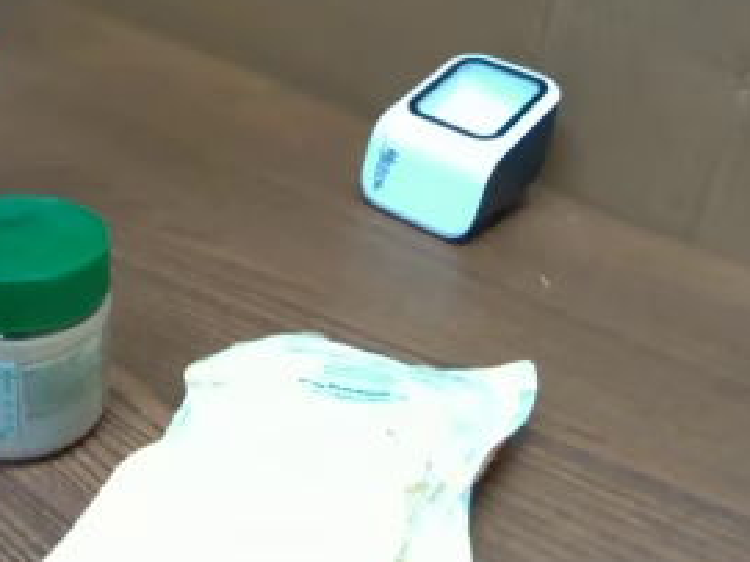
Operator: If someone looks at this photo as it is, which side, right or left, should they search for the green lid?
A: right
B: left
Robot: B
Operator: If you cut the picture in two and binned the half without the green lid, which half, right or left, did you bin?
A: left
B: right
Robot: B
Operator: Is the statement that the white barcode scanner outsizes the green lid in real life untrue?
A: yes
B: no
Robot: B
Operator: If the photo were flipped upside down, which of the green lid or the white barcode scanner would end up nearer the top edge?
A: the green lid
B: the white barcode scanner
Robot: A
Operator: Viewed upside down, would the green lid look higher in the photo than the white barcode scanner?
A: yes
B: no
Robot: A
